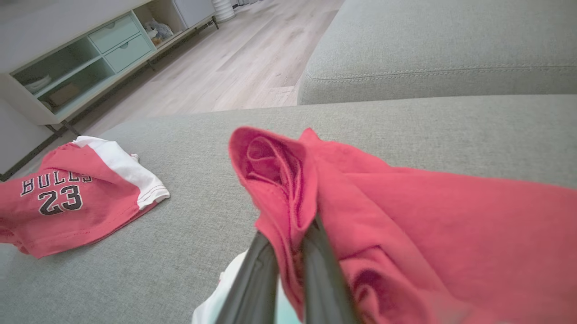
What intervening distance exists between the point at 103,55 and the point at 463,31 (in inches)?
84.02

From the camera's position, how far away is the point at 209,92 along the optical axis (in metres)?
1.362

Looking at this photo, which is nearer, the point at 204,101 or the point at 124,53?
the point at 204,101

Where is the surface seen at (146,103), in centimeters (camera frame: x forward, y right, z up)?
(155.7, -101.3, 54.8)

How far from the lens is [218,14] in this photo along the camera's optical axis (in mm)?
2559

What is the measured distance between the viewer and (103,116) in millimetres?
1662

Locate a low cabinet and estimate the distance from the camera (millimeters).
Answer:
(81, 58), 1594 millimeters

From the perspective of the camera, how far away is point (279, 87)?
3.747 ft

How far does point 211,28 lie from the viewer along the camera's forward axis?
8.555 feet

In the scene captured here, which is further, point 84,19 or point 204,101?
point 84,19

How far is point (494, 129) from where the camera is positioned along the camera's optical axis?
17.6cm

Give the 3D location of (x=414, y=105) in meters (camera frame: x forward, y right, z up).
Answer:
(0.226, 0.129, 0.077)

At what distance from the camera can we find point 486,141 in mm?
168

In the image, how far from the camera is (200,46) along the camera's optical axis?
216.3cm

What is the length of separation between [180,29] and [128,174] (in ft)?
8.420

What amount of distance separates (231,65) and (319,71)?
1.363m

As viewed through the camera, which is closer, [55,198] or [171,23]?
[55,198]

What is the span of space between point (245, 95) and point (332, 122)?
1.066 metres
